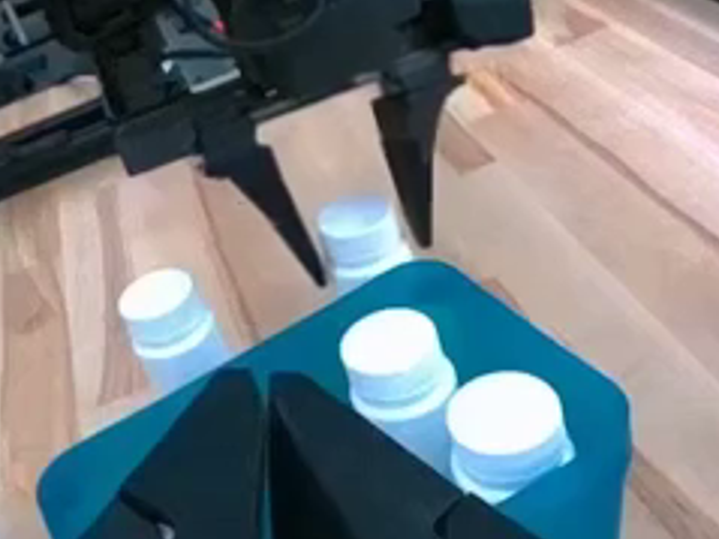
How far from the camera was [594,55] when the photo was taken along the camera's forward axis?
653mm

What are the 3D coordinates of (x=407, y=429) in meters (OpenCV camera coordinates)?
(0.016, 0.058, 0.367)

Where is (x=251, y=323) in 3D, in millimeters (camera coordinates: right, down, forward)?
(-59, 28, 516)

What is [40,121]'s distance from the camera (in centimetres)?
76.6

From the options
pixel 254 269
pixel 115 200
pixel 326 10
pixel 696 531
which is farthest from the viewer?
pixel 115 200

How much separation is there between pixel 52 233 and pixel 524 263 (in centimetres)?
32.6

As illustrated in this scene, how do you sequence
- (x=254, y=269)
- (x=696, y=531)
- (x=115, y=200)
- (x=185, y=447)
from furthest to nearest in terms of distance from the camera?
(x=115, y=200) > (x=254, y=269) > (x=696, y=531) > (x=185, y=447)

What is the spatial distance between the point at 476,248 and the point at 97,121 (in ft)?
1.184

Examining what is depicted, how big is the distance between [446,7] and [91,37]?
34.1 cm

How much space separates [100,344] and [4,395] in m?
0.060

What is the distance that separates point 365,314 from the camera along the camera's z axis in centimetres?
40.2

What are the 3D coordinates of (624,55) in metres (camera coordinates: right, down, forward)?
(0.160, -0.133, 0.643)

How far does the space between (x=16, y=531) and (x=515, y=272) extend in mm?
269

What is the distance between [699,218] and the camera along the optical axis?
50.0cm

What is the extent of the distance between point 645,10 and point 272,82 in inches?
14.53

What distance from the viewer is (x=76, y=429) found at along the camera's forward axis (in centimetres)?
48.1

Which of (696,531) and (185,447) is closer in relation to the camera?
(185,447)

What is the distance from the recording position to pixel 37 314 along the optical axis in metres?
0.575

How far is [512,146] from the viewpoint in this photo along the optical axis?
59.3 cm

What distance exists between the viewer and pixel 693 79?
59.9 cm

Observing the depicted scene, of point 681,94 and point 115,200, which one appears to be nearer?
point 681,94

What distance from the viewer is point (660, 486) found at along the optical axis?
381 mm
